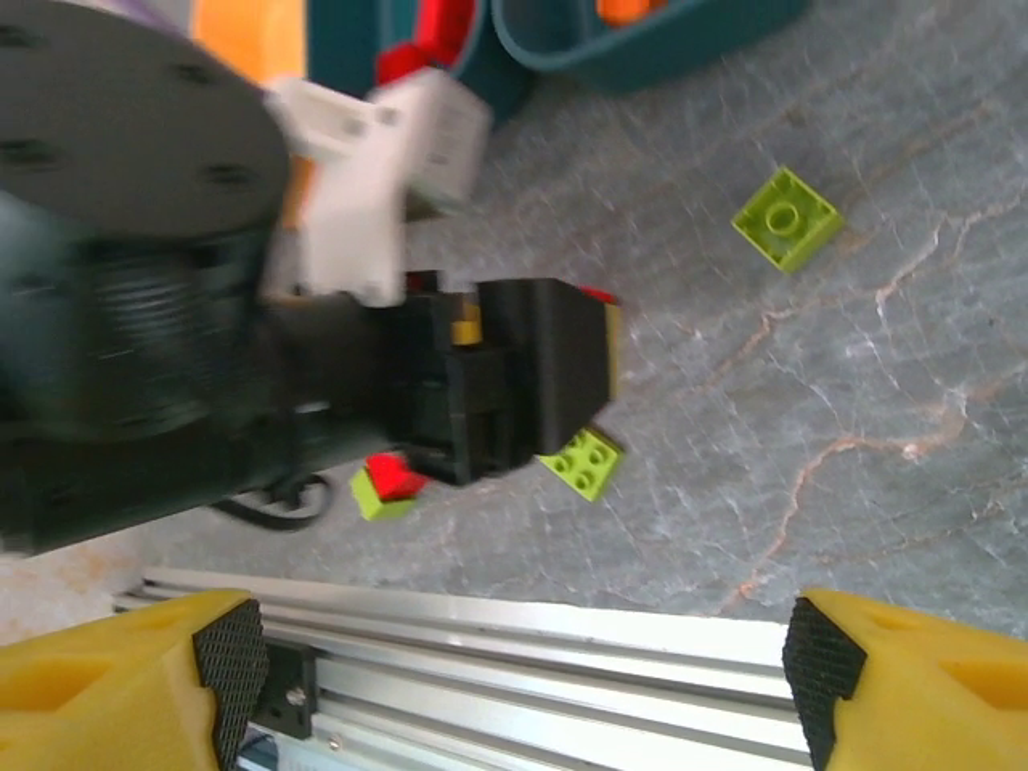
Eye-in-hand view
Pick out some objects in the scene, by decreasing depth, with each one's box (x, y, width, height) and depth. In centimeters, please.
- teal plastic bin: [307, 0, 226, 122], 44.8 cm
- silver aluminum rail: [116, 569, 695, 202], 43.4 cm
- green toy block: [350, 469, 66, 53], 41.4 cm
- teal plastic bin: [493, 0, 317, 93], 35.6 cm
- green toy block: [732, 167, 113, 106], 27.1 cm

